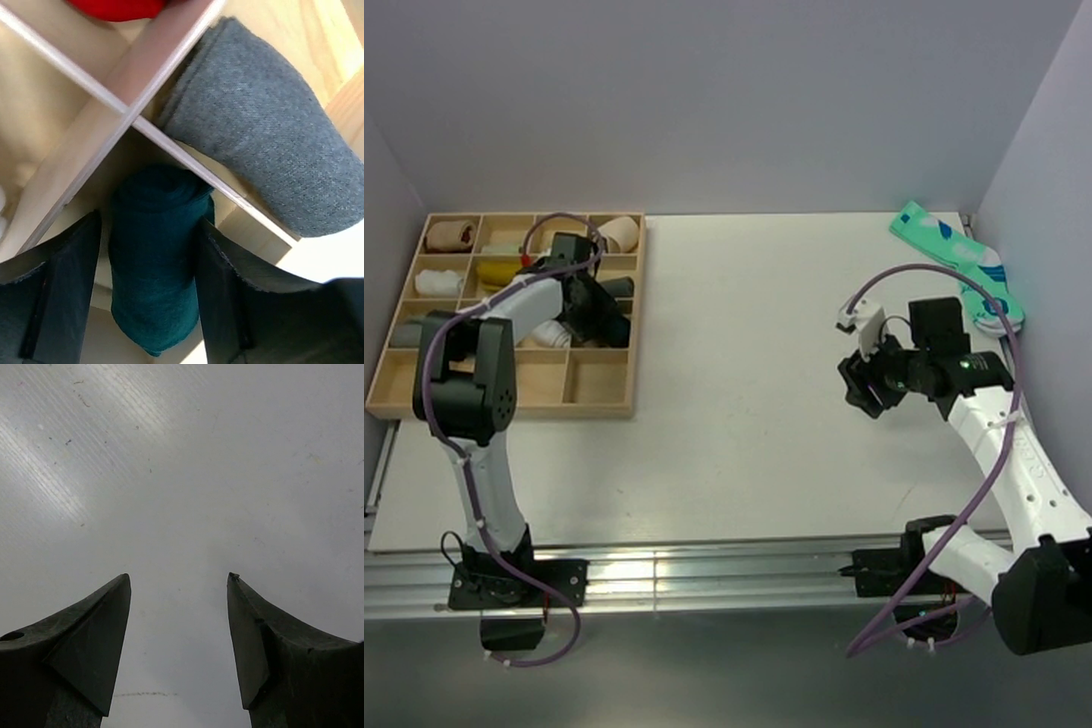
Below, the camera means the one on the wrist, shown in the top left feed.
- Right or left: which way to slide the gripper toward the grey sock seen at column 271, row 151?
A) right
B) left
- A)
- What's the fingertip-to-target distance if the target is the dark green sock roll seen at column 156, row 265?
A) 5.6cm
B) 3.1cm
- B)
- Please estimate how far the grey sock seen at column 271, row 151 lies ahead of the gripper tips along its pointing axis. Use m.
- 0.006m
